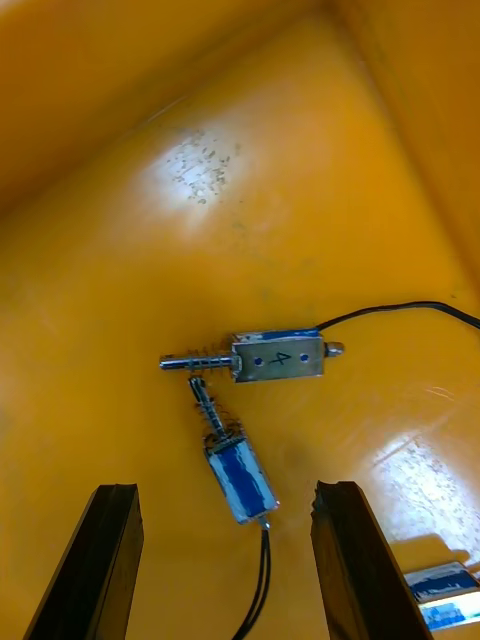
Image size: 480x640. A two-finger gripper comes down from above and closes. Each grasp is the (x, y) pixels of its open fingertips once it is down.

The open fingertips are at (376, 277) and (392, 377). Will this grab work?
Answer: No

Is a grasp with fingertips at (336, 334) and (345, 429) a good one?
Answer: No

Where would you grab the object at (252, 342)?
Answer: [[249, 298], [261, 399]]

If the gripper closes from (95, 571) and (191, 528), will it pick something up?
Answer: No

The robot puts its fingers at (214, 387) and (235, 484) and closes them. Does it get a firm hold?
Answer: No

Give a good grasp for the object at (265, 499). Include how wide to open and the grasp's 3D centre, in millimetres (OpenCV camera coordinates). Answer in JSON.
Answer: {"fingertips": [[176, 461], [273, 414]], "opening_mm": 38, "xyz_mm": [-2, 45, 140]}

